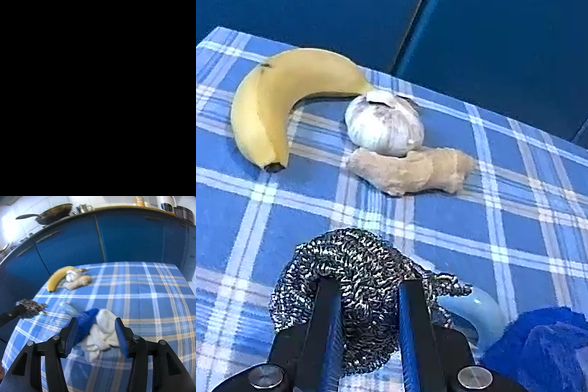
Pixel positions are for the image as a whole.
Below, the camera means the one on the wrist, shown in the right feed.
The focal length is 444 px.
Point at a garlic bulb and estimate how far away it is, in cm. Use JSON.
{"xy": [385, 121], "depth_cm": 29.4}
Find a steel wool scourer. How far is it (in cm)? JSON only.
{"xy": [349, 268], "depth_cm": 12.8}
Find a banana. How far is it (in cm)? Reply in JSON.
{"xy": [278, 102], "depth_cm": 27.6}
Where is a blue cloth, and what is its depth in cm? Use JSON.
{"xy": [543, 347], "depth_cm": 19.3}
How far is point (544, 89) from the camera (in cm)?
73.0
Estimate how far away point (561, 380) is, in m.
0.179
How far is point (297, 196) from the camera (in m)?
0.258
